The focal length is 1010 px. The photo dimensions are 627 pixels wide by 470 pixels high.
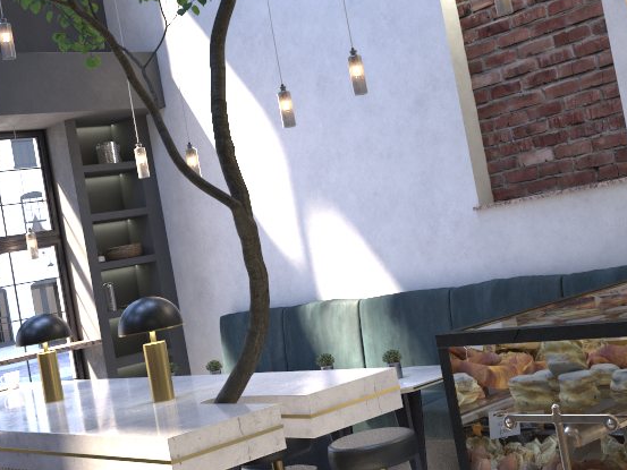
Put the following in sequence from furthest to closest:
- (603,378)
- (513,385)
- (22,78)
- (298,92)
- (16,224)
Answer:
(16,224) → (22,78) → (298,92) → (513,385) → (603,378)

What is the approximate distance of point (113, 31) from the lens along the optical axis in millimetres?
9419

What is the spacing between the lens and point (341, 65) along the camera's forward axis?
7090mm

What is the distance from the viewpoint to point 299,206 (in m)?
7.66

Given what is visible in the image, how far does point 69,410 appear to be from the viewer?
171 inches

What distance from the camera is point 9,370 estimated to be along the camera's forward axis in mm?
8544

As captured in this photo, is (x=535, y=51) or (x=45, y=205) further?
(x=45, y=205)

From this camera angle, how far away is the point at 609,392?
6.30ft

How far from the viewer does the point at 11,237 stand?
8.66m

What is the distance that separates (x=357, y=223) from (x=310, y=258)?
631 millimetres

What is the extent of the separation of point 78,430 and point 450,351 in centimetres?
189

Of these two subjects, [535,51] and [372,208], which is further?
[372,208]

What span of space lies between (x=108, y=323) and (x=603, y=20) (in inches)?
197

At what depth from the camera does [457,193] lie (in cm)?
642

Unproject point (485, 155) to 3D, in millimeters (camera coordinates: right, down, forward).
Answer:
(1106, -509, 6385)

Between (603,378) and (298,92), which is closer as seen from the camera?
(603,378)

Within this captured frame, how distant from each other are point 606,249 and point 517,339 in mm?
3753

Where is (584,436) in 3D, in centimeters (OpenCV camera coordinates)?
(54, 40, 198)

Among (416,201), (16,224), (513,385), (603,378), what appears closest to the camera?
(603,378)

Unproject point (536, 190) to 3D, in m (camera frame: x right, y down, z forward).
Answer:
(1.37, -0.27, 6.11)

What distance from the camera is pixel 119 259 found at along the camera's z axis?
9.00m

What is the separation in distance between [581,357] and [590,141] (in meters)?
4.04

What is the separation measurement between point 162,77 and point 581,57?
4278mm
